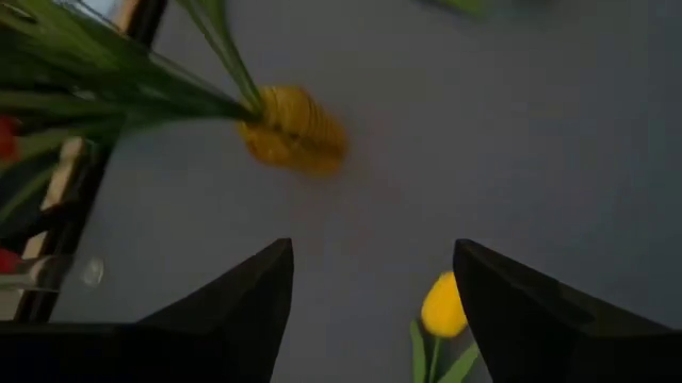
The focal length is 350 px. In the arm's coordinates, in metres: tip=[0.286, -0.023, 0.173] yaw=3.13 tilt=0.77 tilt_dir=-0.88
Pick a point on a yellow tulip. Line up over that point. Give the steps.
Yellow tulip: pixel (443, 304)
Going straight down, the gripper lands at: (487, 258)
Error right in the picture ≈ -0.027 m
Error up in the picture ≈ -0.032 m
Picture right, in the arm's axes = (cos(yaw), sin(yaw)) = (cos(3.13), sin(3.13)) = (-1.000, 0.012)
Picture up, in the arm's axes = (-sin(yaw), cos(yaw)) = (-0.012, -1.000)
Move = error right · picture right + error up · picture up = -0.027 · (-1.000, 0.012) + (-0.032) · (-0.012, -1.000) = (0.027, 0.032) m
Target = tip + move = (0.286, -0.023) + (0.027, 0.032) = (0.313, 0.009) m
Distance to move = √(0.027² + 0.032²) = 0.042 m
Already lined up (within 0.02 m)? 0.042 ≥ 0.02, so no
